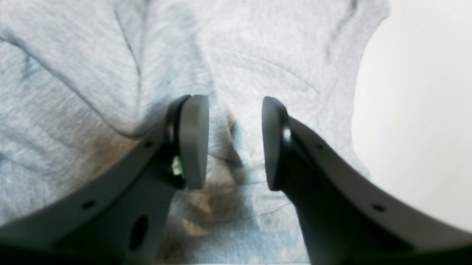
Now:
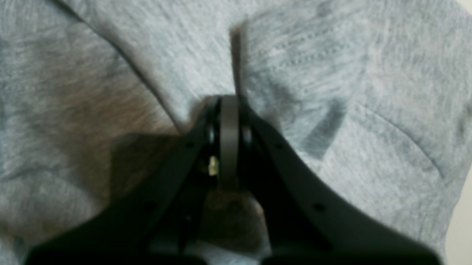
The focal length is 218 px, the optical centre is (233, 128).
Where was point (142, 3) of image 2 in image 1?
[31, 8]
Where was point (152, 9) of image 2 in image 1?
[41, 12]
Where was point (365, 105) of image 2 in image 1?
[240, 51]
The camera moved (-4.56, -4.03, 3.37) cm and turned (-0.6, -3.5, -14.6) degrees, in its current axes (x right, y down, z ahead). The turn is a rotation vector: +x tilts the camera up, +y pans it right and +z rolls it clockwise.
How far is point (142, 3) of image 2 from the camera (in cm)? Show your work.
Match in image 1: (31, 8)
Lens distortion: small
With the camera's turn undone = (31, 8) rotated by (0.6, 3.5, 14.6) degrees = (88, -33)
Parallax in x = 88 - 142 = -54 px
Pixels from centre = 88 - 233 = -145 px
Depth = (focal length * move right - pixels from centre * move ahead) / parallax = (218 * (-4.56) - (-145) * 3.37) / (-54) = (-994.08 - (-488.65)) / (-54) = -505.43 / (-54) = 9.4 cm
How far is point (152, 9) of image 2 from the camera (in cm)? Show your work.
Match in image 1: (41, 12)
Lens distortion: small
With the camera's turn undone = (41, 12) rotated by (0.6, 3.5, 14.6) degrees = (96, -27)
Parallax in x = 96 - 152 = -56 px
Pixels from centre = 96 - 233 = -137 px
Depth = (focal length * move right - pixels from centre * move ahead) / parallax = (218 * (-4.56) - (-137) * 3.37) / (-56) = (-994.08 - (-461.69)) / (-56) = -532.39 / (-56) = 9.5 cm
